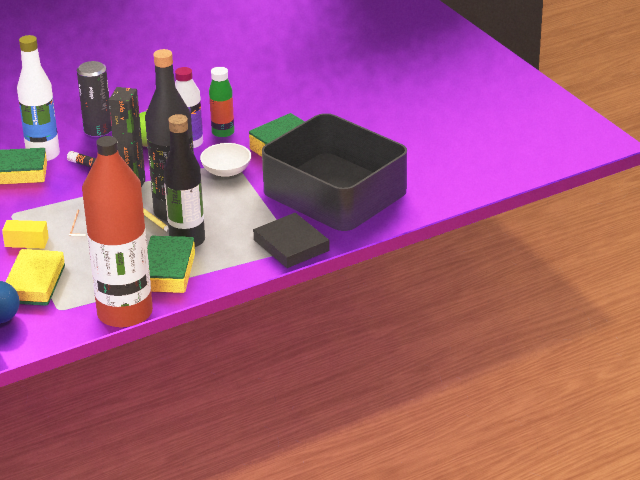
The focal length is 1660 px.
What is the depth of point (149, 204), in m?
2.859
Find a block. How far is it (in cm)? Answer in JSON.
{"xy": [25, 234], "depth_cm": 274.3}
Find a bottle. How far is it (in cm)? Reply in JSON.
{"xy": [117, 238], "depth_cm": 248.2}
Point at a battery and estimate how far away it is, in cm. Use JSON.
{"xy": [80, 159], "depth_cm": 295.8}
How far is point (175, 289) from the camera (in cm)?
264.2
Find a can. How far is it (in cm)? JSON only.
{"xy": [94, 98], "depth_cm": 299.5}
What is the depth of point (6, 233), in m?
2.746
